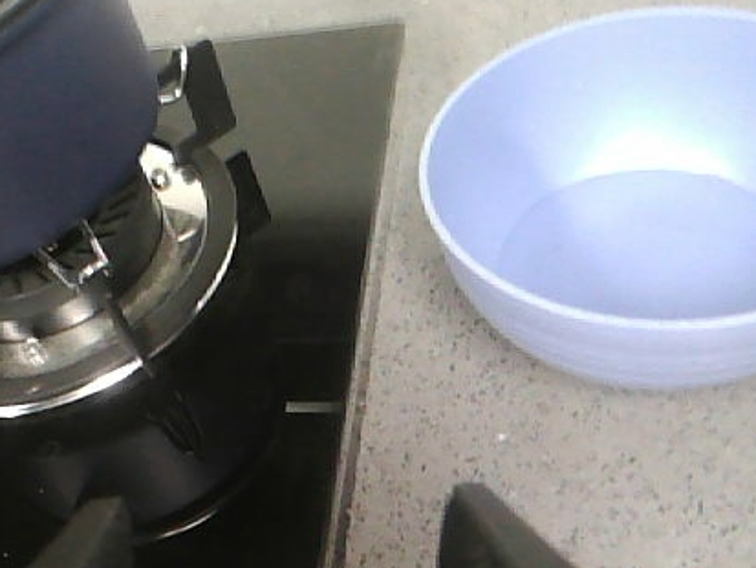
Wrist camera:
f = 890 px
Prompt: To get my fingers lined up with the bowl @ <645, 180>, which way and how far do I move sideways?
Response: From here, 5.7 in right.

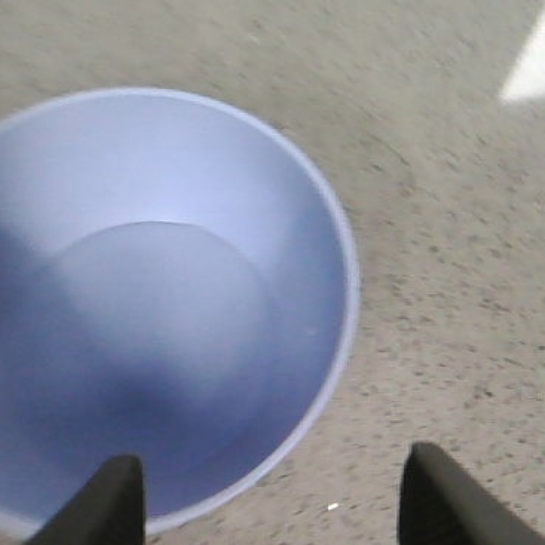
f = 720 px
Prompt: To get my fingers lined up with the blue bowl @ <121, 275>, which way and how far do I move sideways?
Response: From here, 2.5 in left.

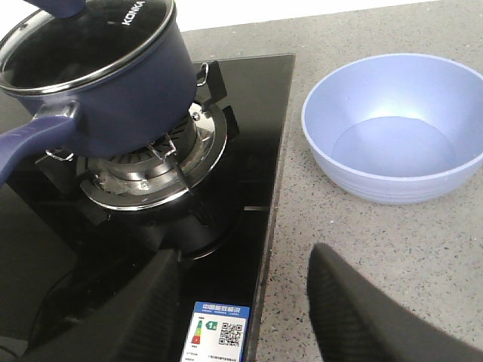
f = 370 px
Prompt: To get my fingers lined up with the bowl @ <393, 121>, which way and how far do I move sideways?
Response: From here, 6.0 in right.

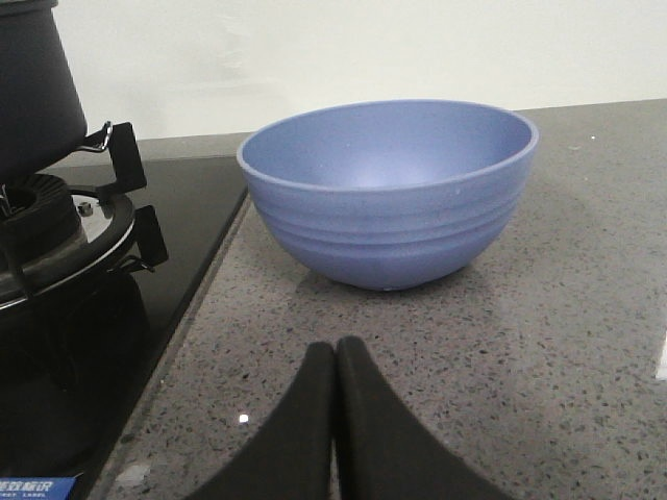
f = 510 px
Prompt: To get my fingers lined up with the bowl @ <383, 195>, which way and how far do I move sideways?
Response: From here, 0.7 in right.

